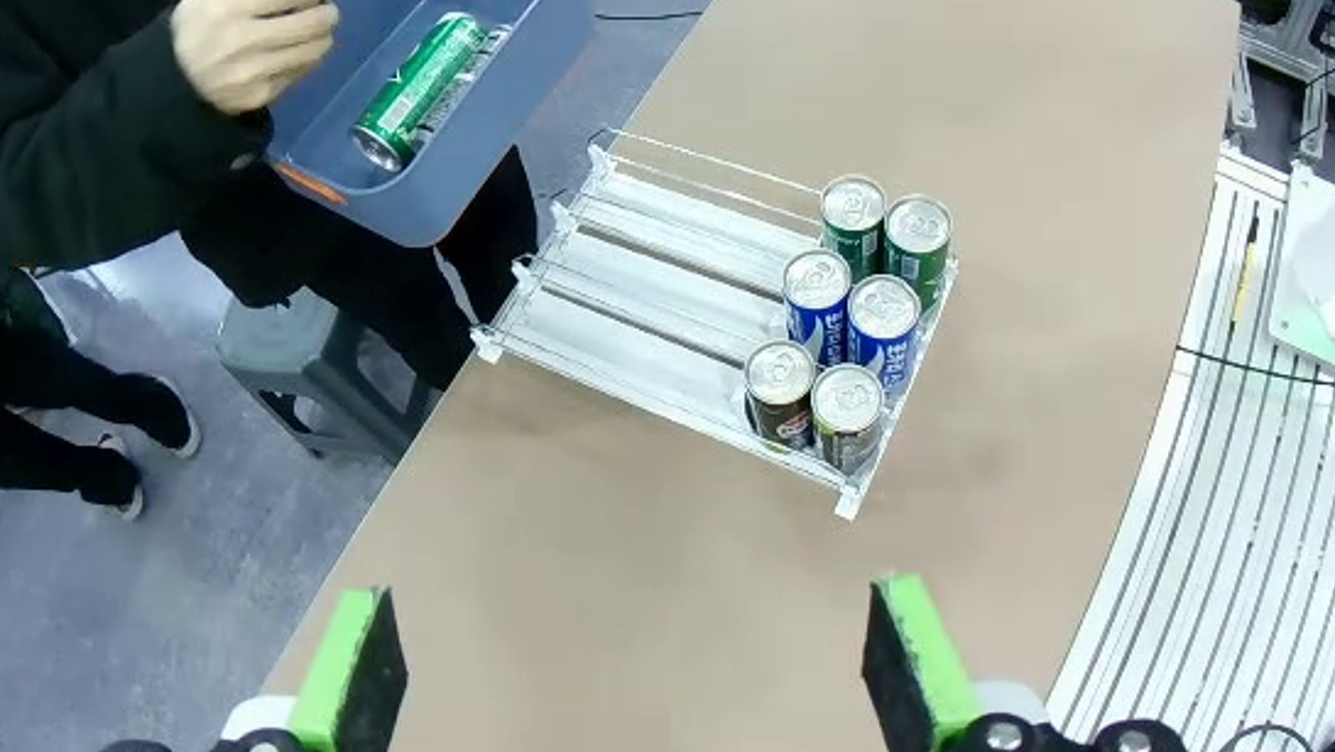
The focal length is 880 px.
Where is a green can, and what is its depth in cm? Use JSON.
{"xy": [395, 128], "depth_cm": 65.2}
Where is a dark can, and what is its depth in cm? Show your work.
Location: (782, 368)
Edge pixels: (748, 395), (809, 395)
Apparent size = 809 - 748 = 61 px
True size ≈ 4.4 cm
Depth = focal length × true size / apparent size = 880 × 4.4 / 61 = 63.5 cm
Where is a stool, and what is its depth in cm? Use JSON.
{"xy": [285, 353], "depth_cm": 147.6}
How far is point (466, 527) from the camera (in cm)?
76.2
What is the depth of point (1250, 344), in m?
0.798
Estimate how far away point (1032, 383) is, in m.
0.709
